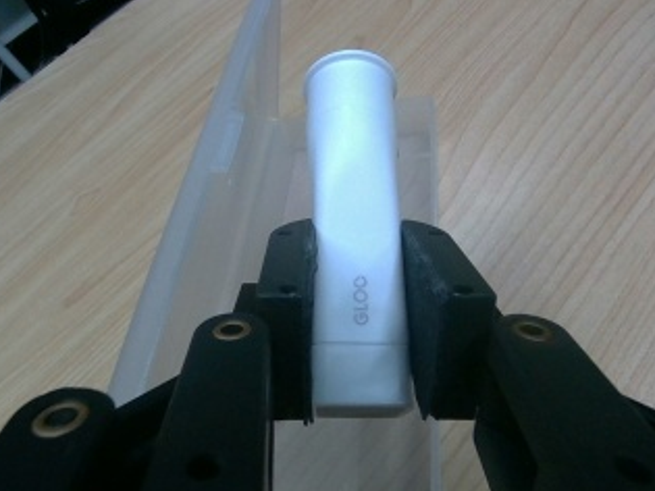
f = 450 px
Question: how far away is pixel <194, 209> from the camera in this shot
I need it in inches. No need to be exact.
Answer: 4 in

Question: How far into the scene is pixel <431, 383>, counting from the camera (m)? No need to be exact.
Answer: 0.08 m

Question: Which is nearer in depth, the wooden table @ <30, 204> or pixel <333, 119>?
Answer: pixel <333, 119>

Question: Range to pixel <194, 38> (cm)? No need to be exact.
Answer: 32 cm

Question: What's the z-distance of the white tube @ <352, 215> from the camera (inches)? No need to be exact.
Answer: 4 in

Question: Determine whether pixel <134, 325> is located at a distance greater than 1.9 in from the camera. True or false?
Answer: true

